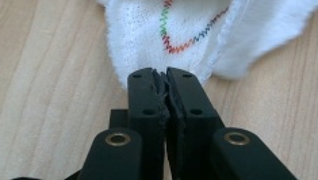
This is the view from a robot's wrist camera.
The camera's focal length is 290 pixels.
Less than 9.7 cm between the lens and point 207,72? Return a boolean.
false
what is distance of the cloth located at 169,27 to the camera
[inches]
Roughly 5.3 in from the viewpoint.
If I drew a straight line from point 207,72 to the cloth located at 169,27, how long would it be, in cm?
Roughly 2.8 cm.
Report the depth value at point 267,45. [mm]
Around 134 mm.
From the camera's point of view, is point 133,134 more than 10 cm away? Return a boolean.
false
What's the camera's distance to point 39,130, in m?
Estimated at 0.124 m.
